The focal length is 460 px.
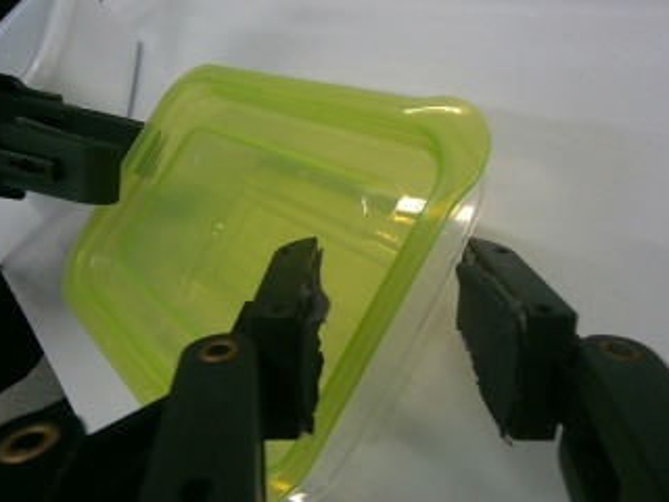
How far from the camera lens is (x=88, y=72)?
297mm

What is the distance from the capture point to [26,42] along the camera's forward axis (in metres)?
0.294

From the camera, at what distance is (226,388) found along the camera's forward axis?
0.063 metres

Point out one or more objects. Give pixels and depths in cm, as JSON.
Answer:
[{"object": "lime-green lid", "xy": [256, 220], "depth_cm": 20.3}]

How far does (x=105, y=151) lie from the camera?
0.167m

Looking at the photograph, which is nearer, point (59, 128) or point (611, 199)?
point (611, 199)

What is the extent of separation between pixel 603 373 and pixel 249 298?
0.146 meters

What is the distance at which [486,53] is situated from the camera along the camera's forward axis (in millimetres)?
175

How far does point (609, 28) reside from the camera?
0.150 m

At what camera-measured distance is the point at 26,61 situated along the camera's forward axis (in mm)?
280

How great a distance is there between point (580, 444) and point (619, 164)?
10.0 cm

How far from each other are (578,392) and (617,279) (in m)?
0.071

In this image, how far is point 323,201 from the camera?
18.5 centimetres

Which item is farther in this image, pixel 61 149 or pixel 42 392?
pixel 42 392

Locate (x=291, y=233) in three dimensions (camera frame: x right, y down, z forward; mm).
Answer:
(-18, -7, 190)

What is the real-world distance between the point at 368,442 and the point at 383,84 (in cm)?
14.6

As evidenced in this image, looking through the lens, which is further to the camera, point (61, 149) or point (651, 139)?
point (61, 149)

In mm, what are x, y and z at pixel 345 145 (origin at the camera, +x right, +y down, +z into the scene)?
(5, -43, 187)
